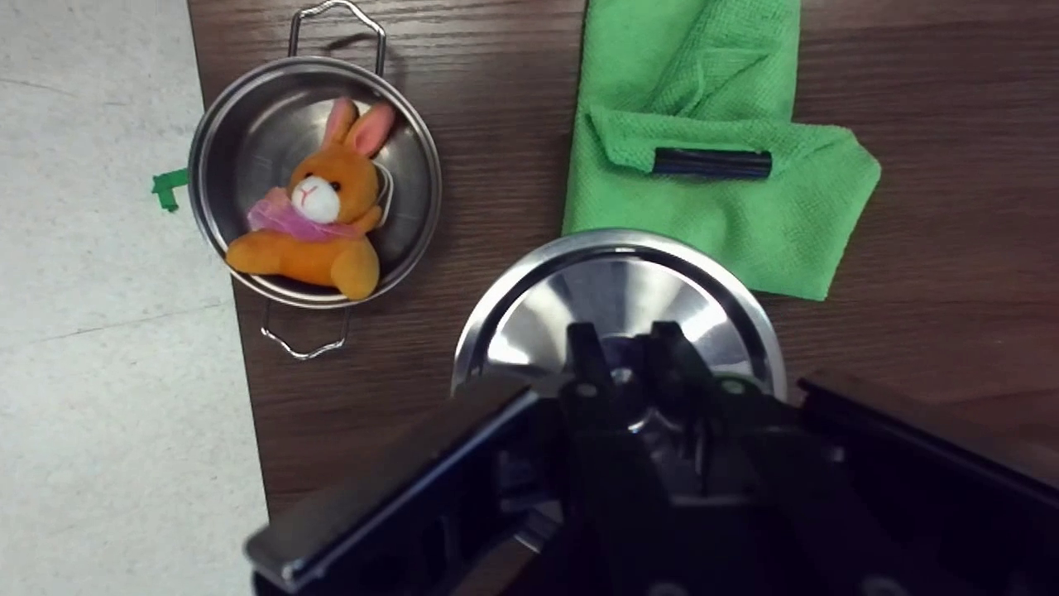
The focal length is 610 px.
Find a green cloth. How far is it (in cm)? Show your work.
Pixel: (689, 64)
Edges: (574, 124), (872, 157)
Apparent span = sqrt((872 - 574)^2 + (157 - 124)^2) = 300 px
Physical span ≈ 12.3 cm
Depth = focal length * physical span / apparent span = 610 * 12.3 / 300 = 25.0 cm
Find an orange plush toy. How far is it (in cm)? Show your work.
Pixel: (307, 245)
Edges: (299, 280), (344, 98)
Apparent span = sqrt((344 - 299)^2 + (280 - 98)^2) = 187 px
Physical span ≈ 8.0 cm
Depth = focal length * physical span / apparent span = 610 * 8.0 / 187 = 26.1 cm
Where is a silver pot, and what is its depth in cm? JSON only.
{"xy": [259, 133], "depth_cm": 25.9}
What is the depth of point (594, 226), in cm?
25.2
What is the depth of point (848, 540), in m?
0.077
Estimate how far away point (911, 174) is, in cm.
28.9
